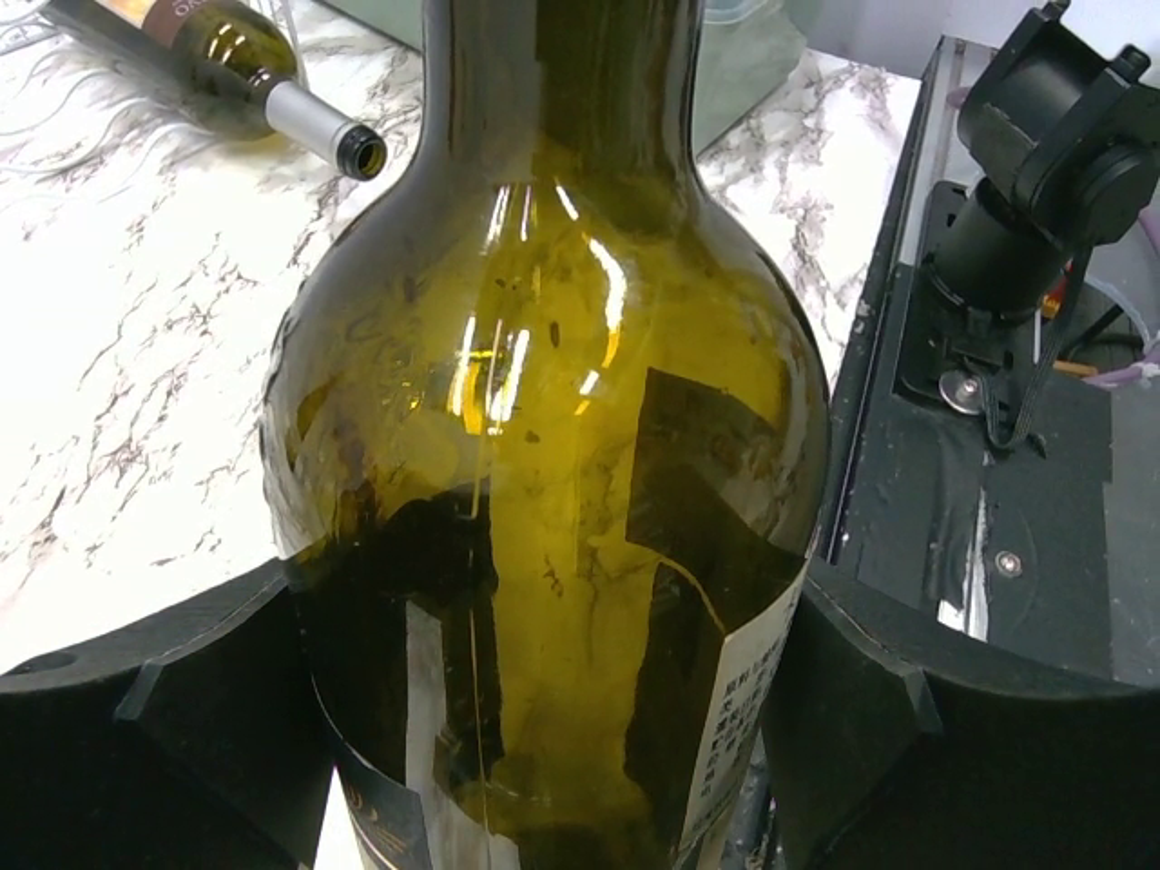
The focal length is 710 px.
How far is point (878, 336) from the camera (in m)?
0.405
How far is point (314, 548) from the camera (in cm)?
8.3
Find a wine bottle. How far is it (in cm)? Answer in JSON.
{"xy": [546, 435], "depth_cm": 6.9}
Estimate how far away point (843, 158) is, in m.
0.500
